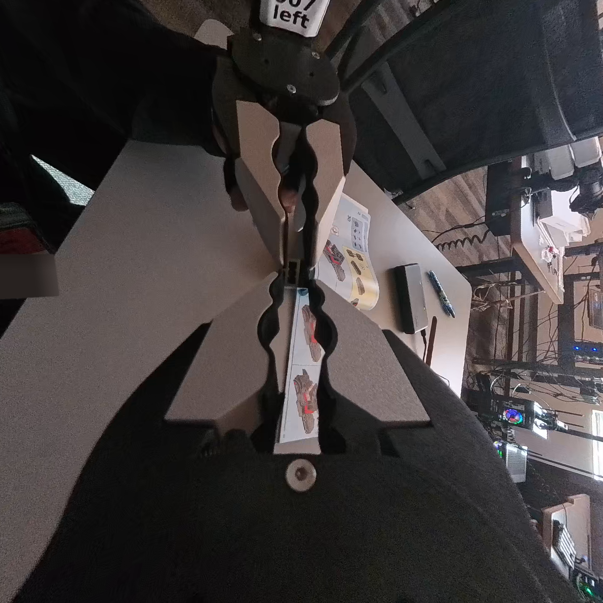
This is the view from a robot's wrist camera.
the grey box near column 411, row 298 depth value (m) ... 0.465
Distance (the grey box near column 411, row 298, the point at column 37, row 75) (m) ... 0.514
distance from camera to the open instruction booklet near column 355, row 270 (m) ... 0.369
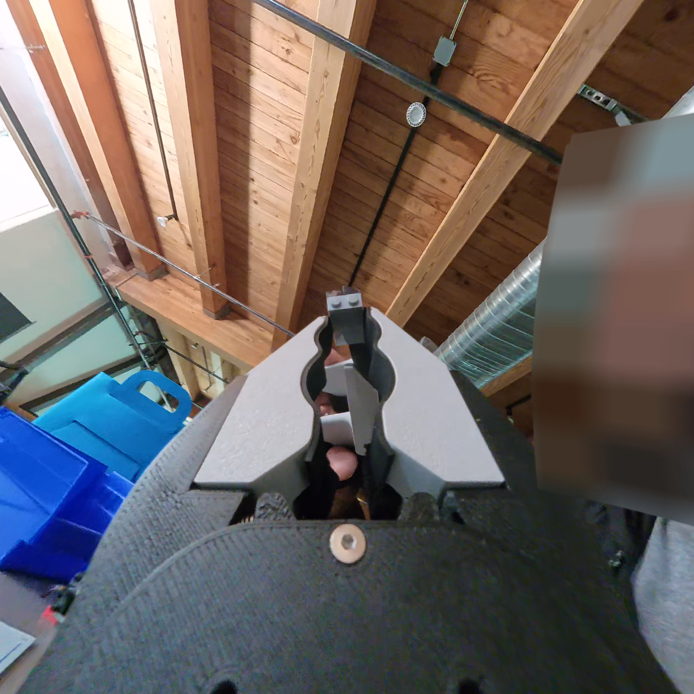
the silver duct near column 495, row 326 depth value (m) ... 1.778
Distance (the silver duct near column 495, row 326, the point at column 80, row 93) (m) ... 4.121
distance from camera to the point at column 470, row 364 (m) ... 2.080
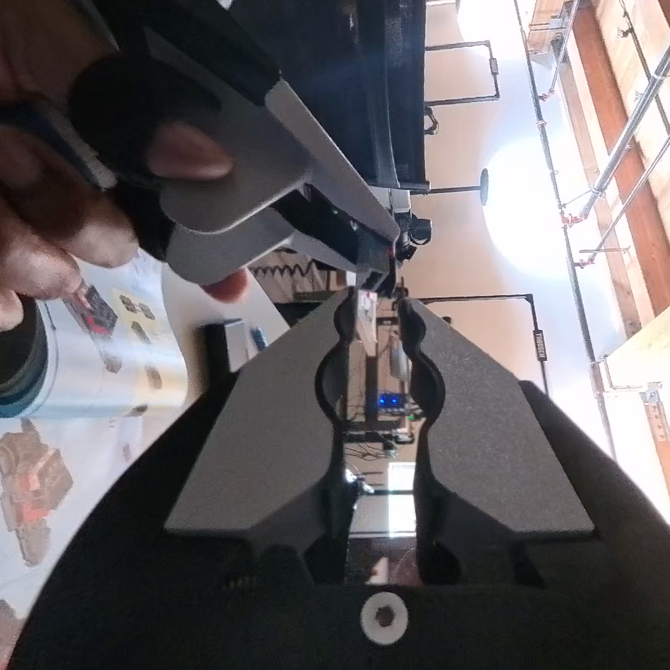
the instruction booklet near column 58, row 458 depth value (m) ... 0.279
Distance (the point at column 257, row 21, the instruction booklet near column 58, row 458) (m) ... 0.762
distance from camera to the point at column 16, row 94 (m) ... 0.127
